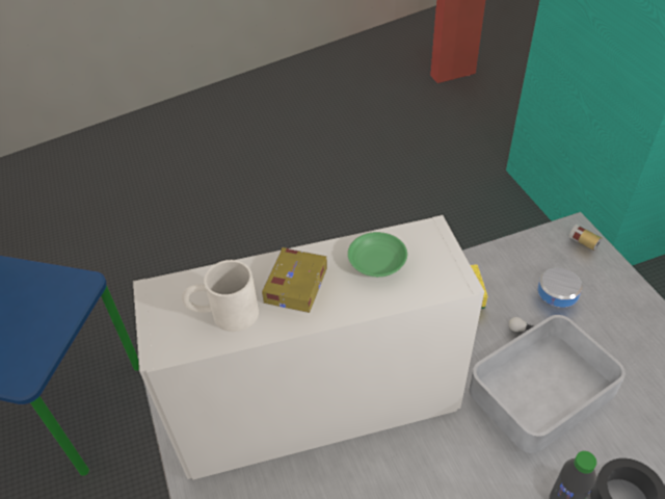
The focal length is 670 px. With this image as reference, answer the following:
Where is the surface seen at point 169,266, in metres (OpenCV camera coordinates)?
(-0.631, 0.066, 2.592)

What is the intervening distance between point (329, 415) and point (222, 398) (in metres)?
0.205

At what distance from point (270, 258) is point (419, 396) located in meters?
0.358

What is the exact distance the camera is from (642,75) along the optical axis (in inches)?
78.29

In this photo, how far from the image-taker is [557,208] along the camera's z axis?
2.617 metres

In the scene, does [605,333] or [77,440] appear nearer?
[605,333]

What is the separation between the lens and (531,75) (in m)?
2.523

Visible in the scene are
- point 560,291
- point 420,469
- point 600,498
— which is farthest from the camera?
point 560,291

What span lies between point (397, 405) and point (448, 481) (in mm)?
151

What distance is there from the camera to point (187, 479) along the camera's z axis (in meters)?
1.150

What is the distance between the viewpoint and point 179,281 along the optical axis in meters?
1.017

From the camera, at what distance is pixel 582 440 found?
1174 millimetres

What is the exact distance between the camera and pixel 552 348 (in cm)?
130.4

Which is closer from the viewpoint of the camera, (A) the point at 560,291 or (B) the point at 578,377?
(B) the point at 578,377

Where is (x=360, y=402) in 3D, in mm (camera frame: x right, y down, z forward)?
(46, 255, 1111)

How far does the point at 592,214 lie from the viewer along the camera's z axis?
241.5 cm

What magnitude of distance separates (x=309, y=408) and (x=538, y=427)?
424 mm
